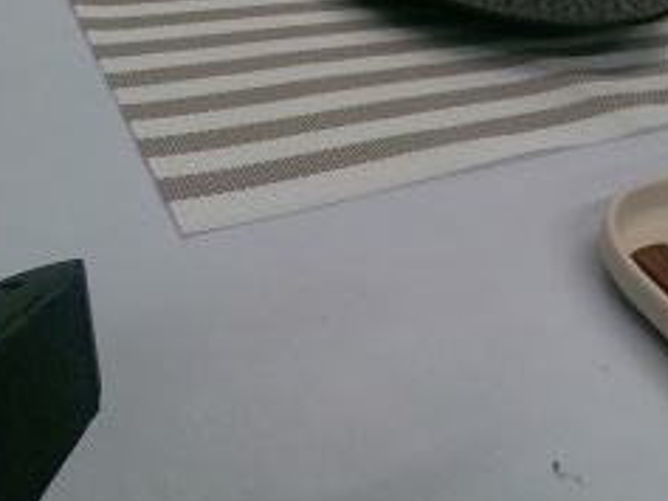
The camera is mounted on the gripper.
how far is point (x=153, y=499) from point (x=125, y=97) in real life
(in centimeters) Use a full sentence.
Measured point to point, point (x=125, y=97) and point (x=153, y=499) are 15.2 centimeters apart.
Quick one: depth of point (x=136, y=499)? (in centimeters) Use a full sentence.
The distance between the lens and point (x=136, y=499) is 12.7 centimeters.
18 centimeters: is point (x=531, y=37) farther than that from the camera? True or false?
True
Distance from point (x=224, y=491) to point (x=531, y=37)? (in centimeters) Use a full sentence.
The straight-line distance between point (x=531, y=37) and point (x=224, y=491) is 26.4 centimeters.
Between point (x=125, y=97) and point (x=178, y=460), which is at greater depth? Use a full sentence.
Seen from the camera, of point (x=125, y=97) and point (x=178, y=460) the further one is point (x=125, y=97).
